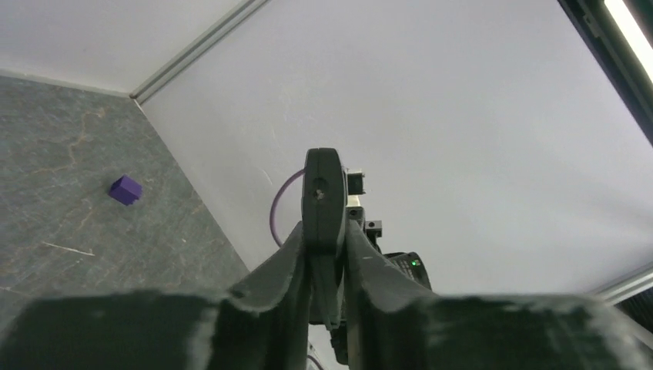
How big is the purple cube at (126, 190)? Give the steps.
True size ≈ 4.8 cm
Edge pixels: (114, 183), (138, 198)
Apparent size = √((138 − 114)² + (198 − 183)²) = 28 px
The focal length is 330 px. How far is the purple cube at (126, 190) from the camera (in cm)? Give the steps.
Depth = focal length × true size ÷ apparent size = 330 × 4.8 ÷ 28 = 56.6 cm
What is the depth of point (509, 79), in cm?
74.2
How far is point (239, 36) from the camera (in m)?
0.814
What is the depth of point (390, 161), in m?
0.800
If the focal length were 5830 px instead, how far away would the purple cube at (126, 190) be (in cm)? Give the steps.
Depth = focal length × true size ÷ apparent size = 5830 × 4.8 ÷ 28 = 999.4 cm
